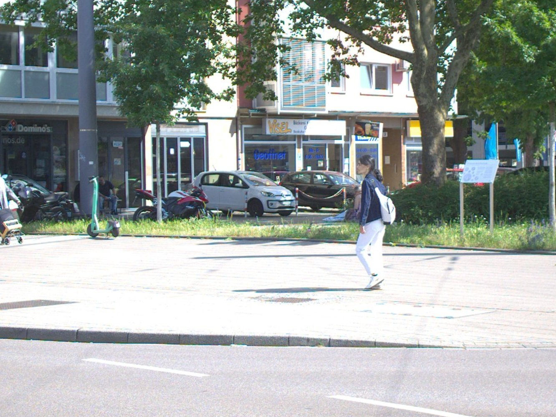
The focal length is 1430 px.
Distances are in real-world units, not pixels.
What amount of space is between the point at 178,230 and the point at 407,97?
113 feet

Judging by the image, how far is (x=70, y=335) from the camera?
523 inches

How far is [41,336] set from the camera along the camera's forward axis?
43.9 feet

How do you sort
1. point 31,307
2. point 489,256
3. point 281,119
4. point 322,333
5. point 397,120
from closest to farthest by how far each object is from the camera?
1. point 322,333
2. point 31,307
3. point 489,256
4. point 281,119
5. point 397,120

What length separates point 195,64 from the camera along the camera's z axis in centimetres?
3025

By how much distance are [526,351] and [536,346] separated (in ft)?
0.92

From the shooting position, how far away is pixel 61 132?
46235mm

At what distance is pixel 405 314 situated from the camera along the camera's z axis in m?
14.9

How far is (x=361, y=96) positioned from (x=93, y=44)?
23.1m

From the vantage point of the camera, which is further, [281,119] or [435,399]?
[281,119]

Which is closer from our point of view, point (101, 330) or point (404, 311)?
point (101, 330)

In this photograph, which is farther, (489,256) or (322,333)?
(489,256)

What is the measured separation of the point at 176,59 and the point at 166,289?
1209 cm

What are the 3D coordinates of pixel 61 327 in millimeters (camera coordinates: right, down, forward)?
(-2041, 1106, 13450)

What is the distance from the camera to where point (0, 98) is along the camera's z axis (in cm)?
4184

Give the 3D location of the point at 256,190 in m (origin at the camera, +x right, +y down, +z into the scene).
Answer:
(-0.69, -0.55, 45.16)

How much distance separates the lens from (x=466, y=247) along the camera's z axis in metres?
22.7

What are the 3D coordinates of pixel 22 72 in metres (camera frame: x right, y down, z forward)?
(-7.62, -4.04, 42.56)

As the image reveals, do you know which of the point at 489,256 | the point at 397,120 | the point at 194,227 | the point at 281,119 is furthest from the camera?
the point at 397,120

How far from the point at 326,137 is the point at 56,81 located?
20.4 m

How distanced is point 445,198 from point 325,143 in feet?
86.8

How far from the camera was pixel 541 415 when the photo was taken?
8662 millimetres

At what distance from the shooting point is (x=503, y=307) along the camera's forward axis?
15711 millimetres
